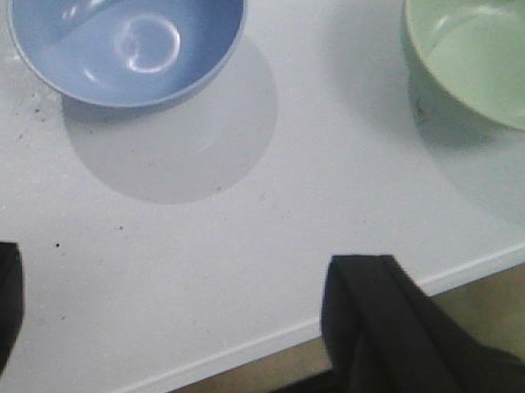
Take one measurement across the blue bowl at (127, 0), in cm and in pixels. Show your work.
Real span ≈ 13.3 cm
Opposite edges: (9, 6), (245, 6)
Span in pixels = 245 - 9 = 236 px
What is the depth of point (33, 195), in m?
0.343
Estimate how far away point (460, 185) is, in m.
0.338
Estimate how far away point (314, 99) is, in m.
0.358
